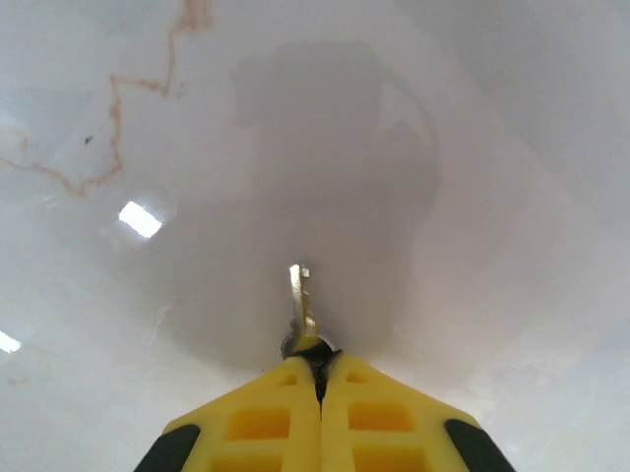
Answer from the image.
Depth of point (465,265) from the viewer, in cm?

9.0 cm

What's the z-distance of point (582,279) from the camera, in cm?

9.1 cm

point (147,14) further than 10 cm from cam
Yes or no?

no

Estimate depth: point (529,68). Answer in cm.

7.6 cm

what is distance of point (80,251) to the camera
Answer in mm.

86 mm

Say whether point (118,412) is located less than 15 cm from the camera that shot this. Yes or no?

yes

